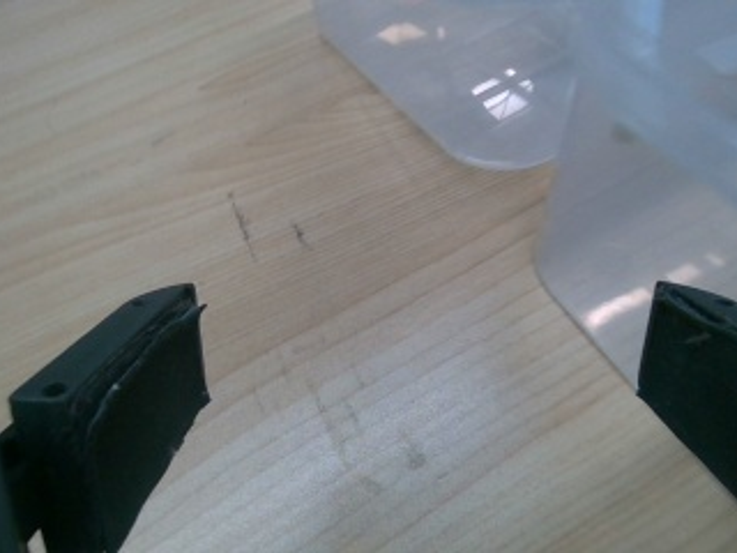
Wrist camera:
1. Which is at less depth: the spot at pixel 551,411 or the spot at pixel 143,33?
the spot at pixel 551,411
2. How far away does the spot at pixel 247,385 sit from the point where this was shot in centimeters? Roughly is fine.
18 centimetres
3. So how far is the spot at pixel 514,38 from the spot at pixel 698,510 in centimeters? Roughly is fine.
23 centimetres
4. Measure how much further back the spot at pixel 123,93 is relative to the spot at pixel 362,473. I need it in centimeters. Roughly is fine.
11 centimetres
